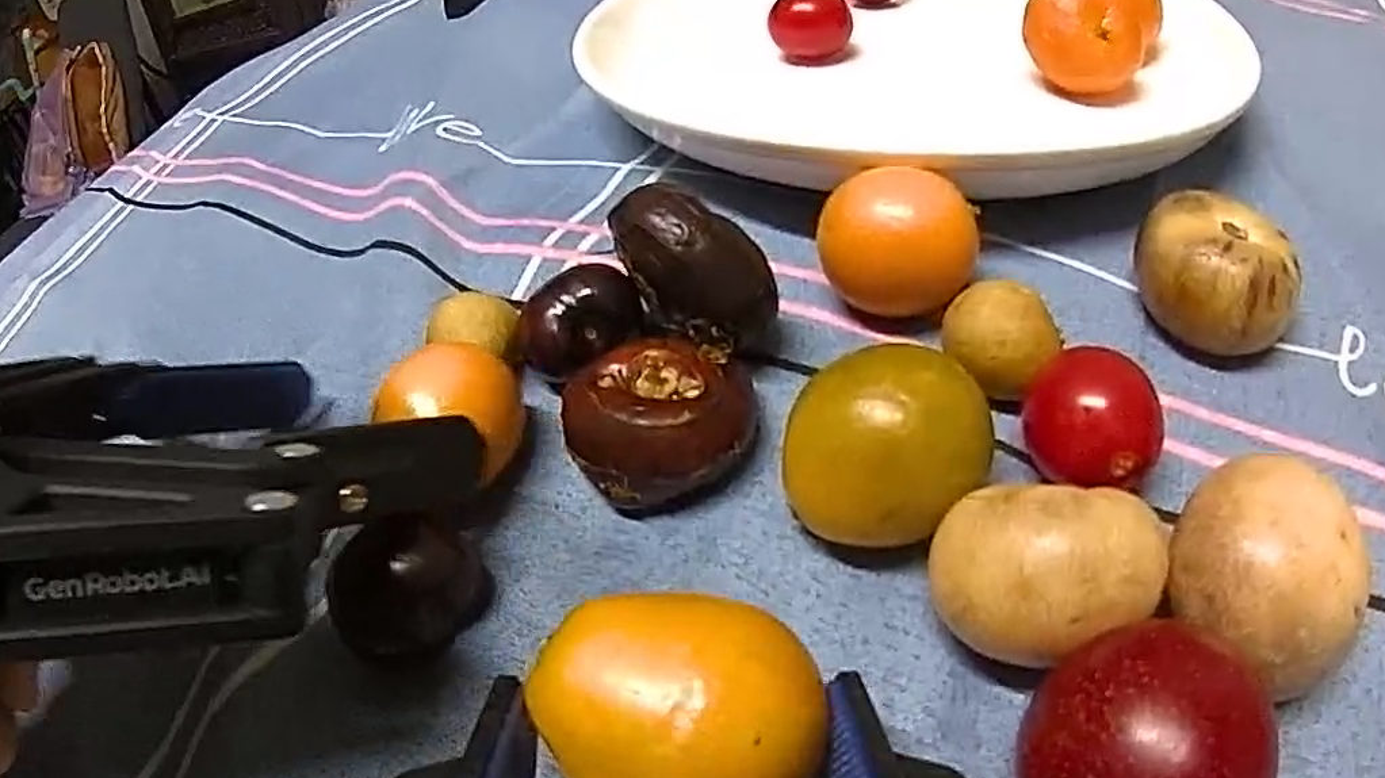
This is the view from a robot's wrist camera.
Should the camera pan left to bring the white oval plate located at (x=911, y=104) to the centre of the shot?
No.
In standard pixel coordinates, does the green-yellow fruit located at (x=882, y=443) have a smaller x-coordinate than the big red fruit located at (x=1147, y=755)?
Yes.
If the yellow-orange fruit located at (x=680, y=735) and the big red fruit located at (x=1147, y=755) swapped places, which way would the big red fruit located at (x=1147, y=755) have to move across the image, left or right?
Left.
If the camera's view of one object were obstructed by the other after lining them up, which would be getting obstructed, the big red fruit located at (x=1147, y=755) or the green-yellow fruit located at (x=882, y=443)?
The green-yellow fruit.
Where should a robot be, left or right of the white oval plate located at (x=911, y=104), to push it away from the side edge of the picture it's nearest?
Right.
